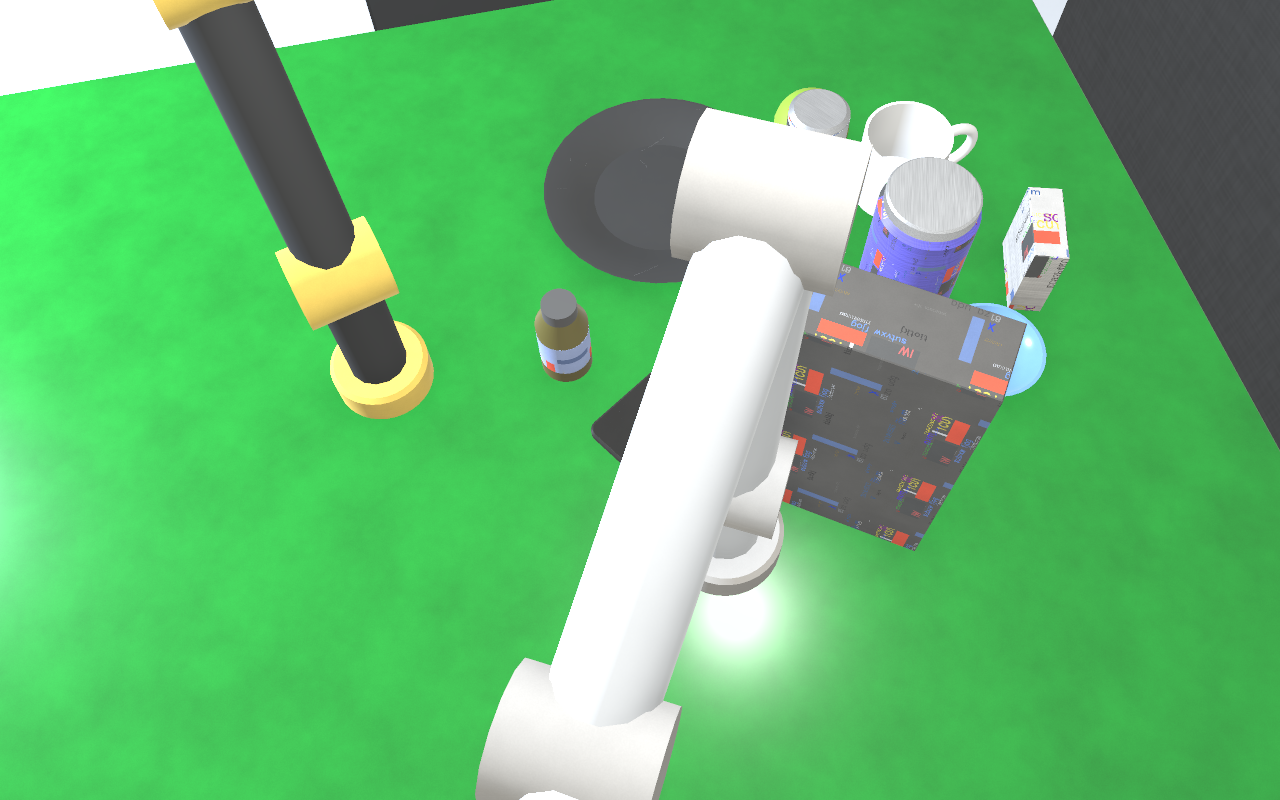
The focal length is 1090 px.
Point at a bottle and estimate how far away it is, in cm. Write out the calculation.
Location: (563, 336)
Edges: (537, 338), (589, 332)
Span in pixels = √((589 − 537)² + (338 − 332)²) = 52 px
True span ≈ 4.3 cm
Depth = focal length × true span ÷ span in pixels = 1090 × 4.3 ÷ 52 = 90.1 cm
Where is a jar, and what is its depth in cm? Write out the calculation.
Location: (924, 224)
Edges: (876, 205), (974, 237)
Span in pixels = √((974 − 876)² + (237 − 205)²) = 103 px
True span ≈ 8.3 cm
Depth = focal length × true span ÷ span in pixels = 1090 × 8.3 ÷ 103 = 87.8 cm
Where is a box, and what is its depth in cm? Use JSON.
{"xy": [892, 401], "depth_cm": 70.7}
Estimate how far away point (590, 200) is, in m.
1.05
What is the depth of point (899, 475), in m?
0.79
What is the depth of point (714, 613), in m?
0.87
